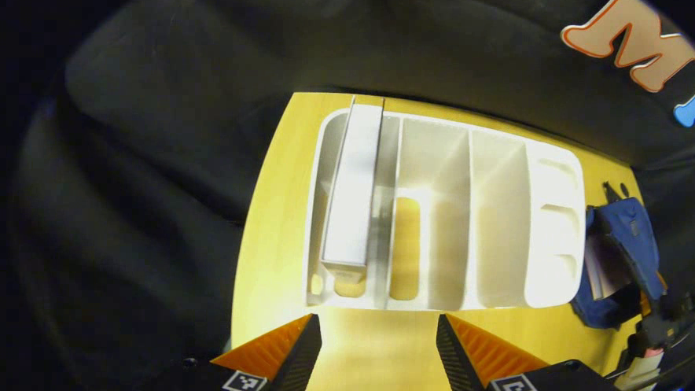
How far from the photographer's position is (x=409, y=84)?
417 mm

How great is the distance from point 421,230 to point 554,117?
1.323 feet

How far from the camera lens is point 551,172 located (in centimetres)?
25.3

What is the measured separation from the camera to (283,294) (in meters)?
0.358

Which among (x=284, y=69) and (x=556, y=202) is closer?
(x=556, y=202)

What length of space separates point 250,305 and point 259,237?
0.420 feet

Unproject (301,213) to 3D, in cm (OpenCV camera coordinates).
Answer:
(-7.7, 3.3, 41.4)

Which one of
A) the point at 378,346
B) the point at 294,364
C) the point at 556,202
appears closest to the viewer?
the point at 294,364

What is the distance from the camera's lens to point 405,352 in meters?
0.310

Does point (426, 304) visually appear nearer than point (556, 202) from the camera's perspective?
No

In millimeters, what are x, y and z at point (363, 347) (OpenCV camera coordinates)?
(16, 260, 317)

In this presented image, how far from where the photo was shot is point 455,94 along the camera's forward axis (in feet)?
1.354

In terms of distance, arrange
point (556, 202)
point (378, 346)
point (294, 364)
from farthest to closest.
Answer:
point (378, 346)
point (556, 202)
point (294, 364)

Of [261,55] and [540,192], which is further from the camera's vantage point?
[261,55]

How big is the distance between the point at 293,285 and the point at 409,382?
0.263 m

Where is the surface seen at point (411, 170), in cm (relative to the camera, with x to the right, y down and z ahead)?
(9.5, -4.4, 36.7)

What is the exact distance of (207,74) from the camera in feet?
1.156

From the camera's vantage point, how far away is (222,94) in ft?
1.327

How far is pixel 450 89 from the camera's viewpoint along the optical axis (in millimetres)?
401

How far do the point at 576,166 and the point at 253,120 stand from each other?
0.593 meters

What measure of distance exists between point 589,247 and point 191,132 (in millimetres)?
887

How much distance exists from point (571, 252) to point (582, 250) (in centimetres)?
2.7

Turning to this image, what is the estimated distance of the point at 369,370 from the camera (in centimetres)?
30.0
